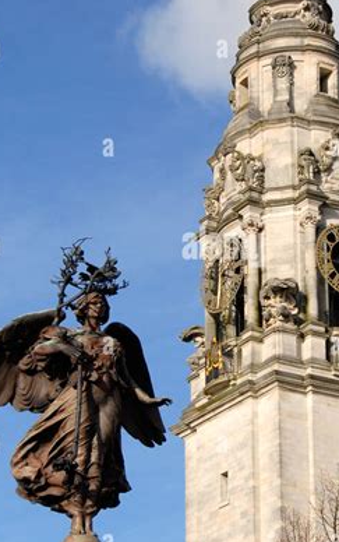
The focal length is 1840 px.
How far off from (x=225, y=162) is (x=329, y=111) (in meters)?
4.76

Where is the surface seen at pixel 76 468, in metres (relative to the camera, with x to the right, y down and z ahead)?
(-0.82, 1.74, 16.27)

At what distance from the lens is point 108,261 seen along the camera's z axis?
56.4ft

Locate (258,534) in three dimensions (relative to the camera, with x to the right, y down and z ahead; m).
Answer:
(3.22, 9.49, 66.44)

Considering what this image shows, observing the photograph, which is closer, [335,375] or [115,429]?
[115,429]

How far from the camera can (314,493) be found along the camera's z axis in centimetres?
6620

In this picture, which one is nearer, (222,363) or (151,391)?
(151,391)

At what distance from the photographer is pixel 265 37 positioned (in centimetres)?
7654

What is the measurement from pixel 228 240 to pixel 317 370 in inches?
291

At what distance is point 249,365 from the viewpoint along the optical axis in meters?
69.0

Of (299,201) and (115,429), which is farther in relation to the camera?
(299,201)

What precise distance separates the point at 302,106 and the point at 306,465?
15.9 meters

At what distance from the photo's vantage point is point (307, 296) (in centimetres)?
6969

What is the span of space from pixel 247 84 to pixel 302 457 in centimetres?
1777

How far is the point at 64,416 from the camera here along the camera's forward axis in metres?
16.6

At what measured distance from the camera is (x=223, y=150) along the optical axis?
247ft

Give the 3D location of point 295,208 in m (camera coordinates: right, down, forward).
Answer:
(4.87, -2.41, 71.53)

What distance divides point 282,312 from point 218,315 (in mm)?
3941

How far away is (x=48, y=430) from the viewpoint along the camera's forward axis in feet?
54.6

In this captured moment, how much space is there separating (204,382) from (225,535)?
678 cm

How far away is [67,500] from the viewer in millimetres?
16317
